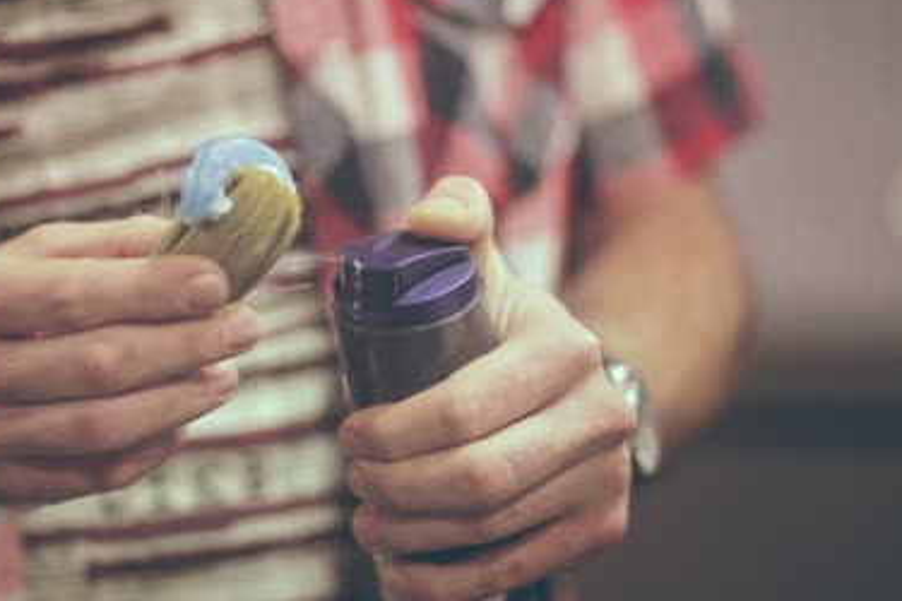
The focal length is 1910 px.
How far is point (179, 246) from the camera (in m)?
0.624
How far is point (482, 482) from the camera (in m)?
0.672
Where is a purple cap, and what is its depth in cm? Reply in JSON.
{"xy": [405, 282], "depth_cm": 62.0}
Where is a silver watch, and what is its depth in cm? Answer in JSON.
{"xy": [645, 421], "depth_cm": 76.9}
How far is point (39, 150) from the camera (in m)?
0.853
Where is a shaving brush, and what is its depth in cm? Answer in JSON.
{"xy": [236, 210], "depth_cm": 60.9}
